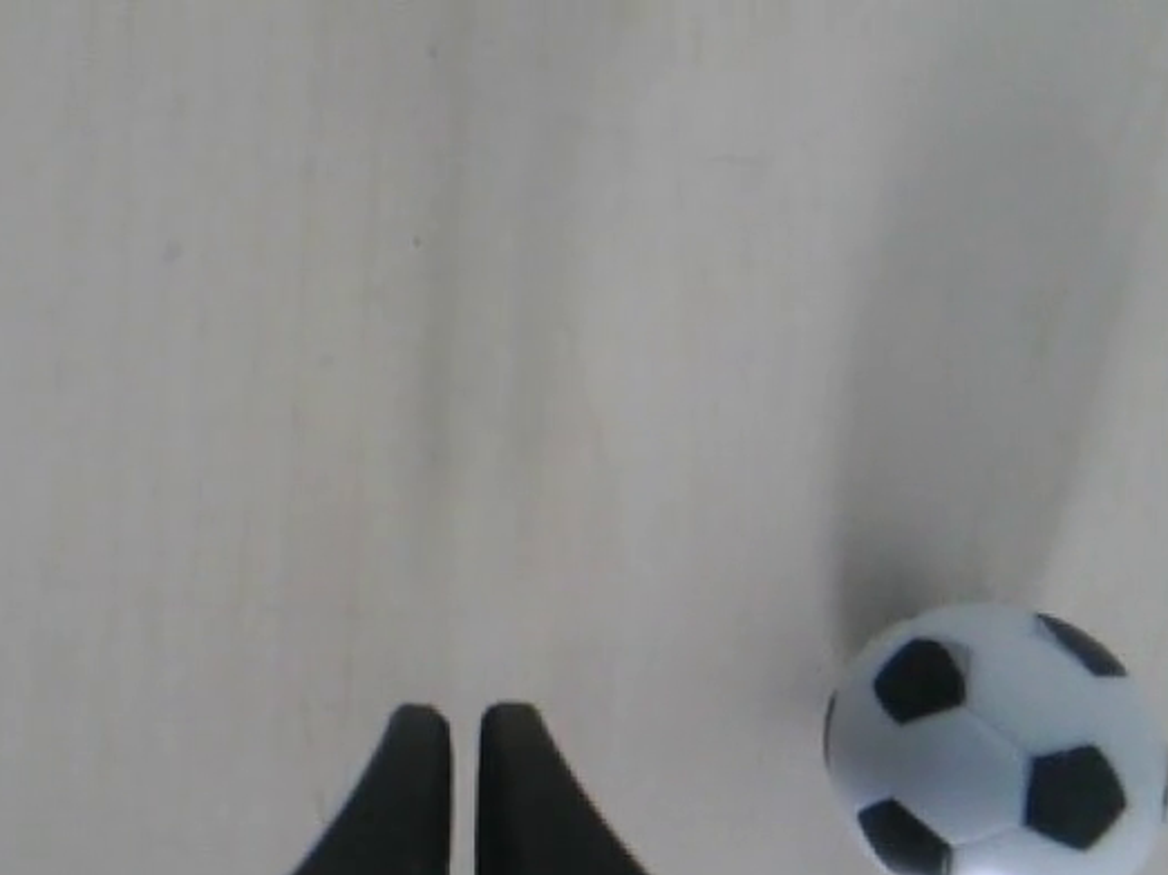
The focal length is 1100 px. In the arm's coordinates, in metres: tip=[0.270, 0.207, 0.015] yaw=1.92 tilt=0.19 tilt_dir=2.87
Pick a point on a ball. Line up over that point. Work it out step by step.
Ball: at (996, 750)
Spot straight below the gripper: (453, 709)
Offset right in the image ≈ 0.052 m
Offset up in the image ≈ 0.009 m (as if seen from straight overhead; perspective puts the point's pixel below the landing spot)
Image right, in the arm's axes = (cos(yaw), sin(yaw)) = (cos(1.92), sin(1.92)) = (-0.342, 0.940)
Image up, in the arm's axes = (-sin(yaw), cos(yaw)) = (-0.940, -0.342)
Move = offset right × image right + offset up × image up = 0.052 × (-0.342, 0.940) + 0.009 × (-0.940, -0.342) = (-0.026, 0.046) m
Target = tip + move = (0.270, 0.207) + (-0.026, 0.046) = (0.244, 0.253) m
Distance to move = √((-0.026)² + 0.046²) = 0.053 m
Lined up before moving (within 0.02 m)? 0.053 ≥ 0.02, so no
